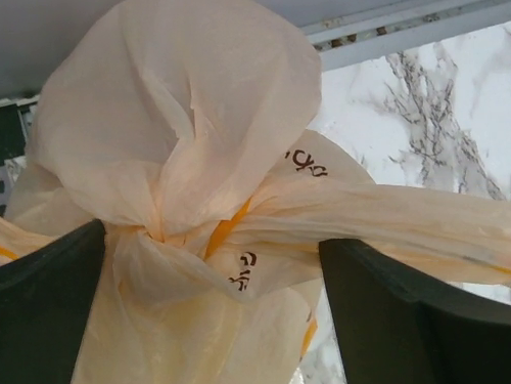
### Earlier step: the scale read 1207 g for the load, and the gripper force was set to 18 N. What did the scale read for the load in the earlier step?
1207 g

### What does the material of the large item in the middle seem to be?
It seems to be made of thin, translucent plastic.

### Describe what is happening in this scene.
A pale, peach-coloured bag is tied closed in the middle of the view, with one end pulled out to the right. Two dark gripper fingers reach in from the bottom on either side of it. Behind it are a white surface with grey marbling and a grey strip with small openings.

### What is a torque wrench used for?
It is used to tighten a bolt or nut to a specific torque.

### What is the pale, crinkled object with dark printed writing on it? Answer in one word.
Bag

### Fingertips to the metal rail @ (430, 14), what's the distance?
357 mm.

